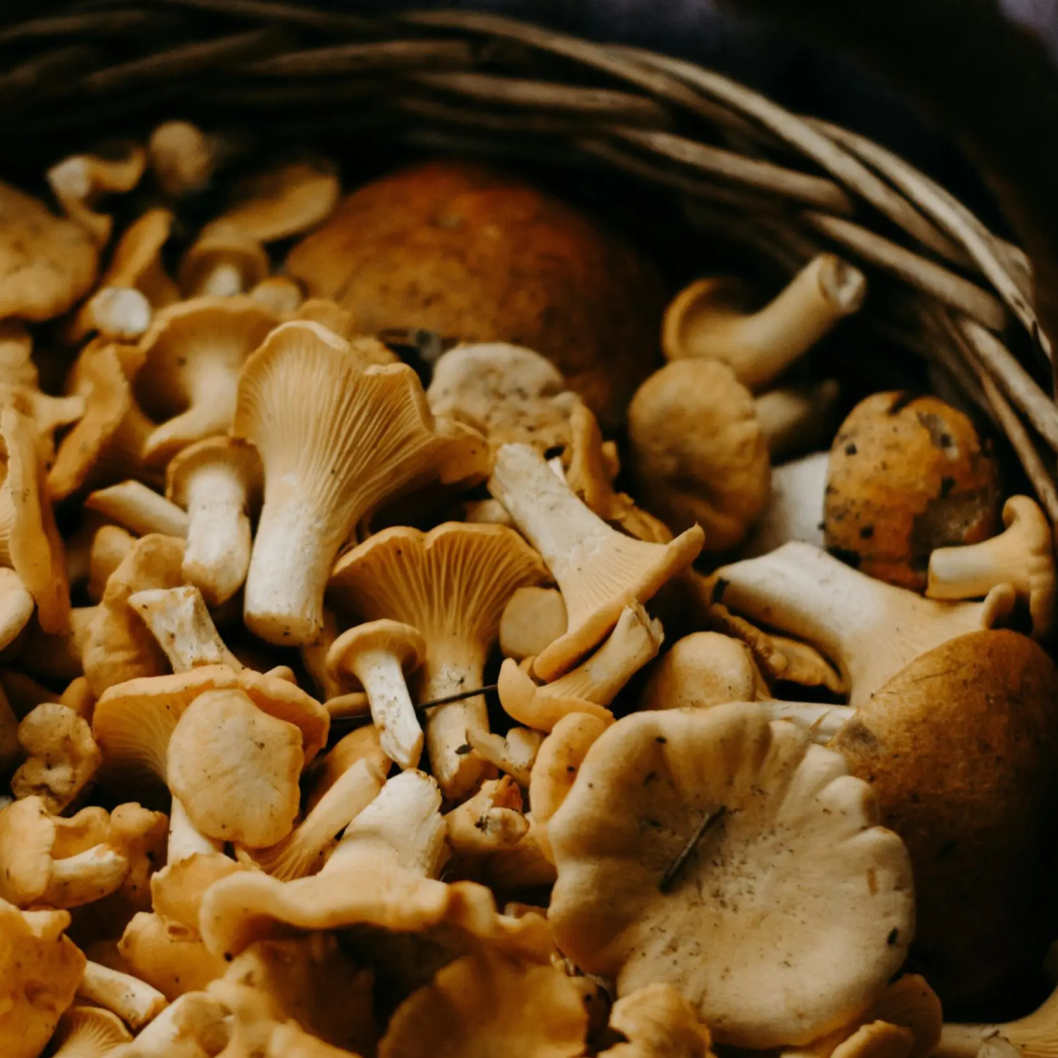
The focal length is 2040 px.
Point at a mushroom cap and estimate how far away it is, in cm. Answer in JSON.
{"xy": [492, 272], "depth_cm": 46.7}
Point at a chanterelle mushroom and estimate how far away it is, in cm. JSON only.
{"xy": [729, 874], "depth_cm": 36.6}
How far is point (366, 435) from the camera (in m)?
0.421
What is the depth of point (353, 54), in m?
0.490
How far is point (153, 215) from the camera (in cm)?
48.9
